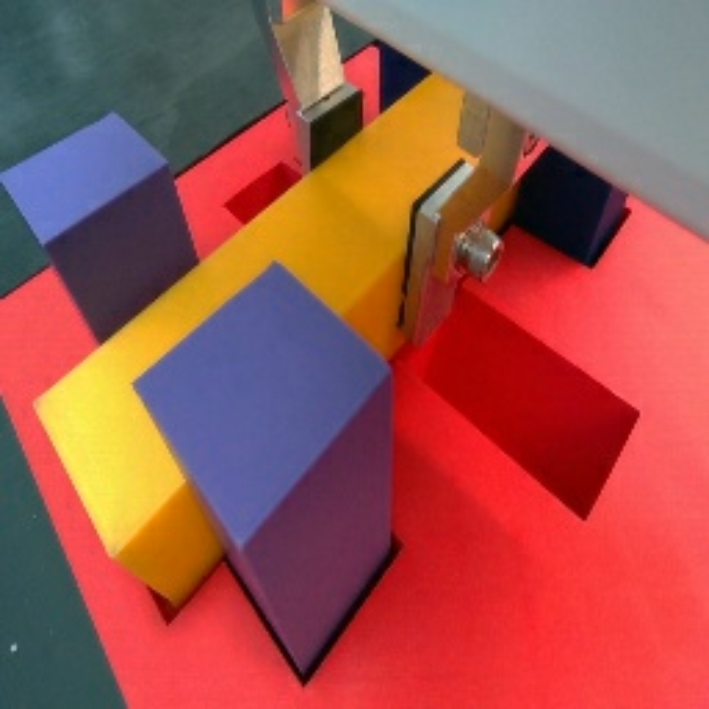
closest to cam between the spot at pixel [389, 153] and the spot at pixel [286, 541]?
Options: the spot at pixel [286, 541] | the spot at pixel [389, 153]
Answer:
the spot at pixel [286, 541]
how far away is the spot at pixel [306, 430] from the spot at pixel [103, 635]
Options: 0.078 m | 0.151 m | 0.293 m
Answer:
0.078 m
How distant is the spot at pixel [389, 153] from the spot at pixel [181, 383]?
Options: 0.091 m | 0.047 m
Answer:
0.091 m
